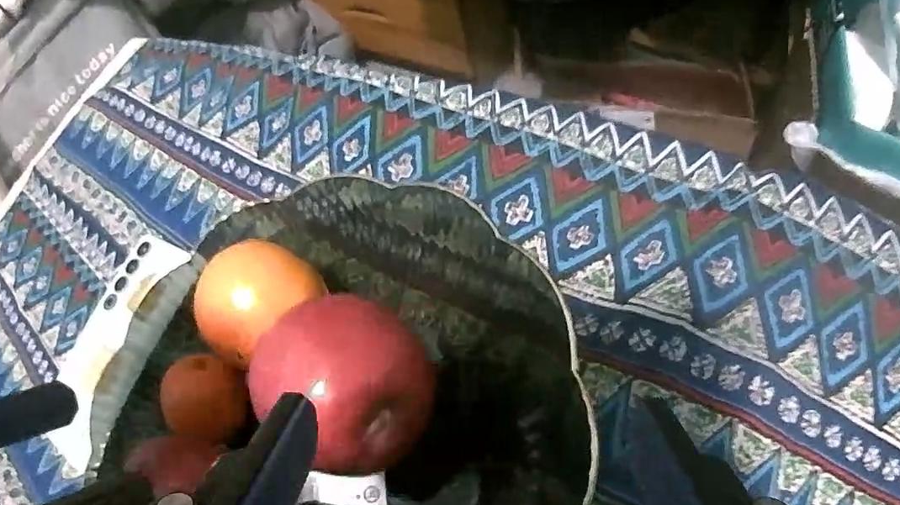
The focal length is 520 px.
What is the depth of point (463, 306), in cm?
24.1
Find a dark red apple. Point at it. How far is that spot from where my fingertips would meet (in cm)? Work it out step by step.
Where the fingertips would meet: at (474, 415), depth ~ 12.9 cm
Dark red apple: at (340, 349), depth ~ 16.8 cm
Forward = object depth - fingertip depth = 16.8 - 12.9 = 3.9 cm
Right of the fingertips ~ -4.4 cm
Down from the fingertips ~ -1.1 cm
Straight-line distance = sqrt(forward**2 + right**2 + down**2) = sqrt(3.9**2 + (-4.4)**2 + (-1.1)**2) = 6.0 cm
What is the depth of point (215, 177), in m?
0.323
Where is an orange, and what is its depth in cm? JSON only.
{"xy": [251, 284], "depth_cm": 20.9}
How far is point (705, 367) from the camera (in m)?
0.190
